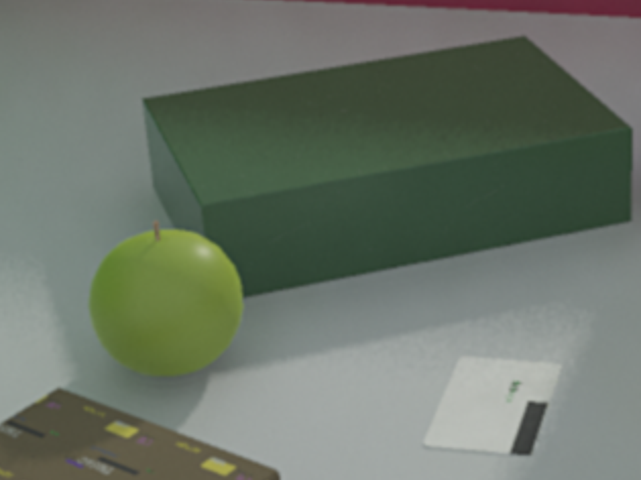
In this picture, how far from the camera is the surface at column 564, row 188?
41.5 inches
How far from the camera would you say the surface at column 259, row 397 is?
36.6 inches
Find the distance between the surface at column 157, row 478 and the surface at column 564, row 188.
13.2 inches
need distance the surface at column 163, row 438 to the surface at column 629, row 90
20.6 inches
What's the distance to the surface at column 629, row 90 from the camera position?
49.6 inches
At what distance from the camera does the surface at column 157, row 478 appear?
33.1 inches
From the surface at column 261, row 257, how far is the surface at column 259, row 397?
4.5 inches
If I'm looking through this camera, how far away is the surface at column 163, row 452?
33.8 inches
